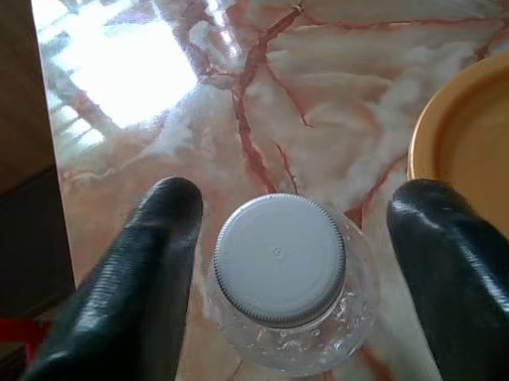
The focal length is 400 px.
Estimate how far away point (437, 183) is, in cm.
10.1
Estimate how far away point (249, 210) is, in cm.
9.1
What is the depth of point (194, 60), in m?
0.31
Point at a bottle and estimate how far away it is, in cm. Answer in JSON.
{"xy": [292, 279], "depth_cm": 8.3}
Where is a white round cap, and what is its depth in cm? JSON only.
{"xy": [279, 251], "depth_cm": 8.6}
